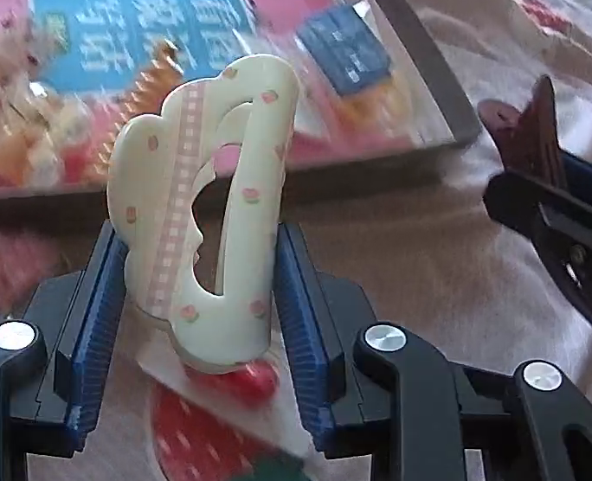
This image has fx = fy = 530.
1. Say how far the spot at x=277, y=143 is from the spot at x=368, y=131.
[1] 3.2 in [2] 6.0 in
[2] 6.0 in
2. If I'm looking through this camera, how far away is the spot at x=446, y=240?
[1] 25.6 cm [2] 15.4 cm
[1] 25.6 cm
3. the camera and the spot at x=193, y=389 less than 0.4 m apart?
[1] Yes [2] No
[1] Yes
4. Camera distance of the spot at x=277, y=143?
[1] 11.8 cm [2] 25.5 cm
[1] 11.8 cm
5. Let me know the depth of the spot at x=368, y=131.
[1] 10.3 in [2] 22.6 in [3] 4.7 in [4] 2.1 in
[1] 10.3 in
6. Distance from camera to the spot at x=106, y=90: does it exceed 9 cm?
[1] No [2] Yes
[2] Yes
